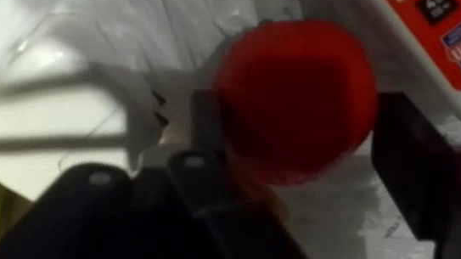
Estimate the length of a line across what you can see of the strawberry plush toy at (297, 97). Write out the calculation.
Actual span ~ 4.1 cm
Edges: (278, 22), (318, 174)
Apparent span = sqrt((318 - 278)**2 + (174 - 22)**2) = 157 px
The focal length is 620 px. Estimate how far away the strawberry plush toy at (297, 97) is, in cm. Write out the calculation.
Distance from the camera = focal length * actual span / apparent span = 620 * 4.1 / 157 = 16.2 cm
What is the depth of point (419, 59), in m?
0.16
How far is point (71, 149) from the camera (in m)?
0.17
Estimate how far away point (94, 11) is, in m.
0.18
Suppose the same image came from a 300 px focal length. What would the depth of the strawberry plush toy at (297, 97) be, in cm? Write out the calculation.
Distance from the camera = focal length * actual span / apparent span = 300 * 4.1 / 157 = 7.8 cm
